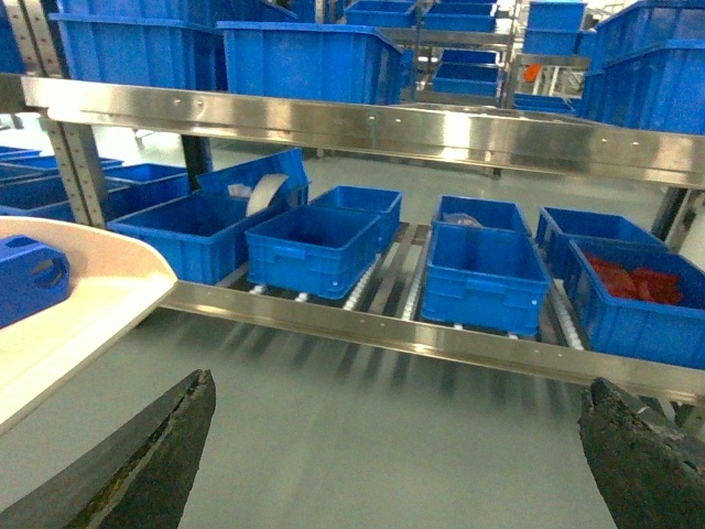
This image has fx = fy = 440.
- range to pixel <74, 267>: 33.4 cm
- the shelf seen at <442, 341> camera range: 117.3 cm
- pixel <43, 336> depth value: 28.7 cm
